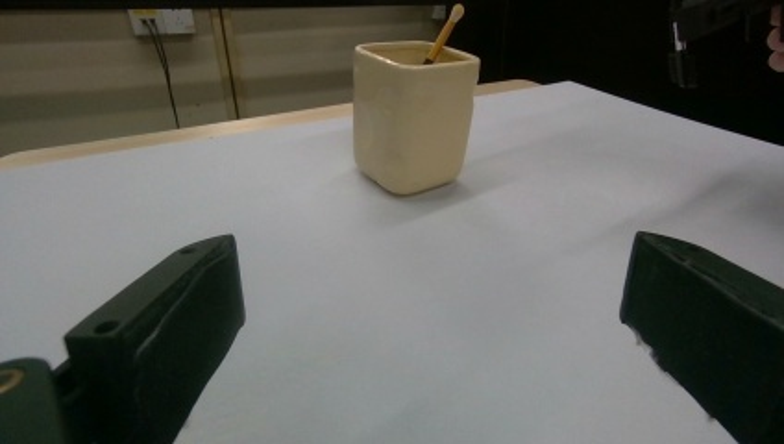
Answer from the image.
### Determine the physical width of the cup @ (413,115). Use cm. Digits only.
9.7

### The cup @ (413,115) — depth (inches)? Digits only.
11.8

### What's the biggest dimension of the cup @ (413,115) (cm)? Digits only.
13.8

